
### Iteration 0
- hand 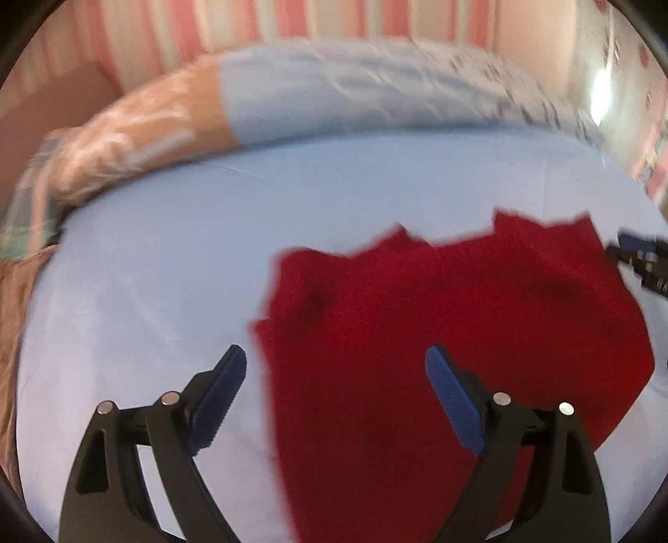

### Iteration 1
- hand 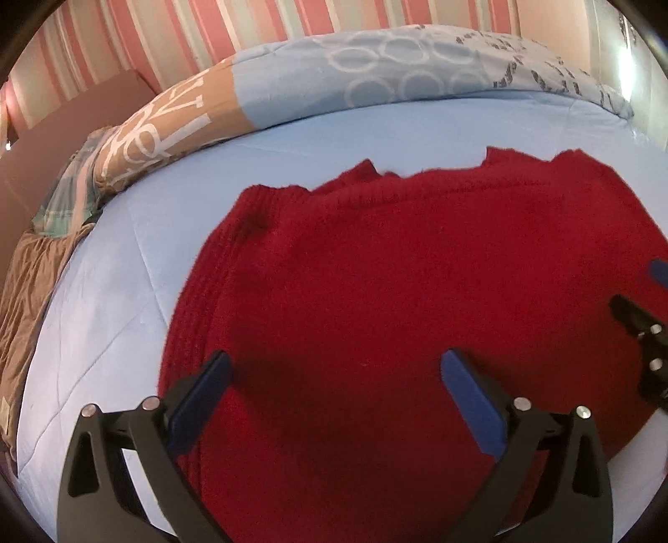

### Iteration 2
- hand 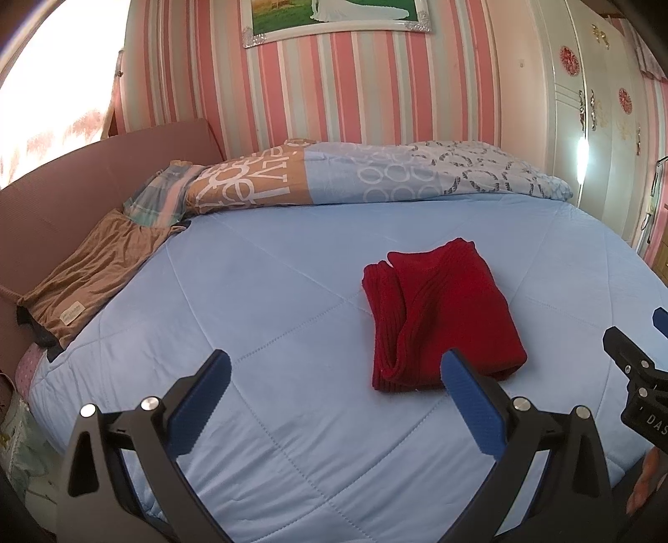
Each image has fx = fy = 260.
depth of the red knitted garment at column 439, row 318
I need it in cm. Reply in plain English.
The estimated depth of the red knitted garment at column 439, row 318 from the camera is 33.8 cm.

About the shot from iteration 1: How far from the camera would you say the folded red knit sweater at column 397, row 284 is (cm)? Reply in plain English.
The picture puts the folded red knit sweater at column 397, row 284 at a depth of 13.5 cm.

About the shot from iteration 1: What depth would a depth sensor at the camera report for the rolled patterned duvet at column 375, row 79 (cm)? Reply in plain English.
The distance between the lens and the rolled patterned duvet at column 375, row 79 is 36.1 cm.

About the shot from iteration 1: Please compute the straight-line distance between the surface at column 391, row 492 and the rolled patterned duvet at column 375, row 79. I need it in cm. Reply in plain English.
Going straight from the surface at column 391, row 492 to the rolled patterned duvet at column 375, row 79 covers 53.0 cm.

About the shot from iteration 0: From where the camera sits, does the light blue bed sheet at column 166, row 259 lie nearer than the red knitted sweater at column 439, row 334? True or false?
false

